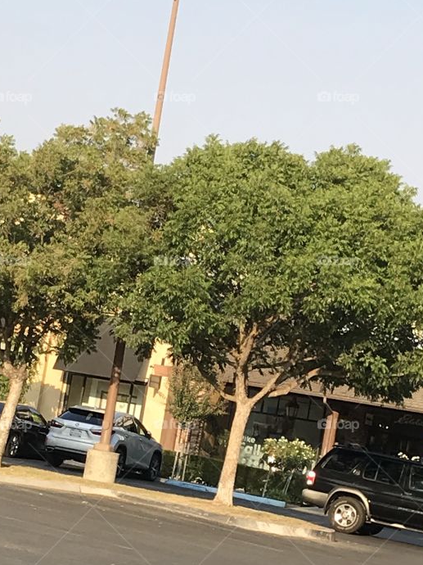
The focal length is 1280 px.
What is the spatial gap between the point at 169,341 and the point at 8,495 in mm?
6059

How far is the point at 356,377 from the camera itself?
27.5 metres

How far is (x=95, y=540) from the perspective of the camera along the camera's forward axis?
16114mm

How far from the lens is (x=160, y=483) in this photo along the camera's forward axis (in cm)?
3553

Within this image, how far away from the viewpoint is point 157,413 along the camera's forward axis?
4599 centimetres

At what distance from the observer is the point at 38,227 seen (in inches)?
1042

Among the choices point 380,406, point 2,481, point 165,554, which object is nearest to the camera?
point 165,554

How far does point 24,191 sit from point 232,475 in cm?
740

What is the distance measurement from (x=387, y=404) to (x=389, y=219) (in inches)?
674

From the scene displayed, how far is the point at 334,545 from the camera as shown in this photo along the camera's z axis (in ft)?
76.2

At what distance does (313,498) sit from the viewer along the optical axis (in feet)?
91.6

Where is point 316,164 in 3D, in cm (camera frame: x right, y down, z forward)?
(216, -242, 2688)

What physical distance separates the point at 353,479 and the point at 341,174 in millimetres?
6590

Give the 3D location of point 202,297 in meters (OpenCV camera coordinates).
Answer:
(-0.18, 0.30, 25.55)

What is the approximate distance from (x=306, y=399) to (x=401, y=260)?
22442 mm

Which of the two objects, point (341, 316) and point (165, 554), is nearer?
point (165, 554)

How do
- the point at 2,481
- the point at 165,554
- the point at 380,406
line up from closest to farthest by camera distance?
the point at 165,554 → the point at 2,481 → the point at 380,406

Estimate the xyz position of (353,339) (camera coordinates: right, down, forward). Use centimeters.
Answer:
(291, 116, 2627)

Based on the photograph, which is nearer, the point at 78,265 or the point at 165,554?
the point at 165,554

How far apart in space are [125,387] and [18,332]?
18915 mm

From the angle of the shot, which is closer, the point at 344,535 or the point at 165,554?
the point at 165,554

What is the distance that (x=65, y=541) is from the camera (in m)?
15.3

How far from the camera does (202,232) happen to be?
84.3 ft
